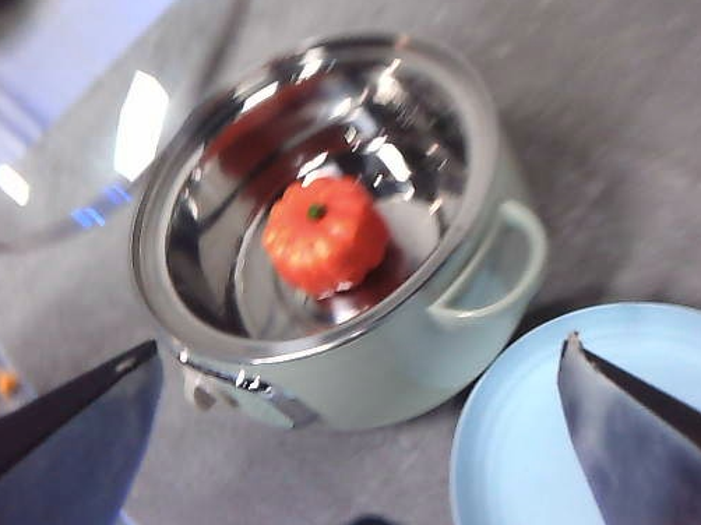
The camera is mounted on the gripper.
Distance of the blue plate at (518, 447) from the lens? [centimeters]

I'd estimate 37.6 cm.

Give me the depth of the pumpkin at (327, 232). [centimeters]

About 38.8 cm.

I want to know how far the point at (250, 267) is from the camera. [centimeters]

Close to 46.3 cm.

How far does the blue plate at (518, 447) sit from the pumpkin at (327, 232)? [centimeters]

That's roughly 17.1 cm.

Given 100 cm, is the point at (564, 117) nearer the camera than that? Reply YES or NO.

YES.

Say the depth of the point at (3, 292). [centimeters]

I'd say 66.3 cm.

